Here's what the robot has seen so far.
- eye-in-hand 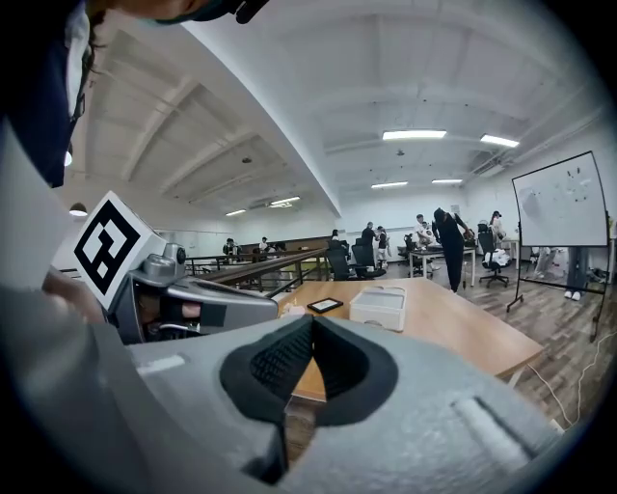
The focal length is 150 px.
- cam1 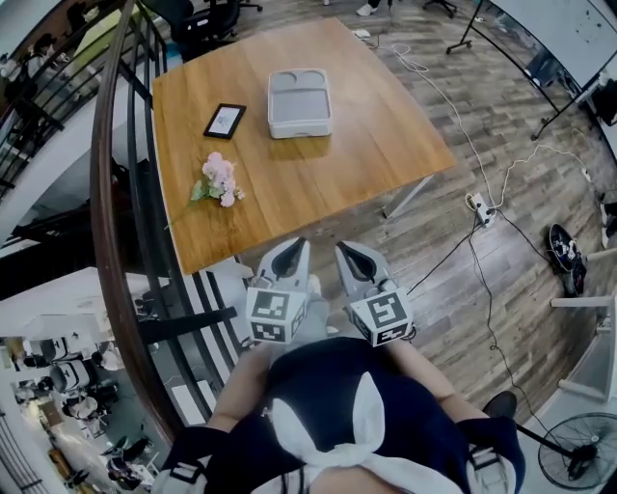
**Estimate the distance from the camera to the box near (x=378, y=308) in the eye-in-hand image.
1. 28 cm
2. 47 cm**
2

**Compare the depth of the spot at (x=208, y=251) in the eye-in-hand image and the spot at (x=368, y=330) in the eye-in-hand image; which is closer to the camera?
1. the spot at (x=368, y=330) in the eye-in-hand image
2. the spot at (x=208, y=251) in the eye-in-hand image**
1

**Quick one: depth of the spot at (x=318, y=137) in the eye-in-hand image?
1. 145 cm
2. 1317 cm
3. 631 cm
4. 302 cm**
4

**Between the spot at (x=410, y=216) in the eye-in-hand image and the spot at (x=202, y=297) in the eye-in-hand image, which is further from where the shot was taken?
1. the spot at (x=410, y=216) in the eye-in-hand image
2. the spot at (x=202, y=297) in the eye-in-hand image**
1

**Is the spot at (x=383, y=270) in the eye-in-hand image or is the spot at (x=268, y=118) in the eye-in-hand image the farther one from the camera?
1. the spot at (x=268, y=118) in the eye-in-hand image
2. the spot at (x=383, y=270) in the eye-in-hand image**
2

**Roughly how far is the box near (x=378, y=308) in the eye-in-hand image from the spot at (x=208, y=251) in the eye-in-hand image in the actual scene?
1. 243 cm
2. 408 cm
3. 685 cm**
3

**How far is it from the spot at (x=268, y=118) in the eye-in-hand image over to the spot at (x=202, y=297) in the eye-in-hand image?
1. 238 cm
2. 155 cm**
2

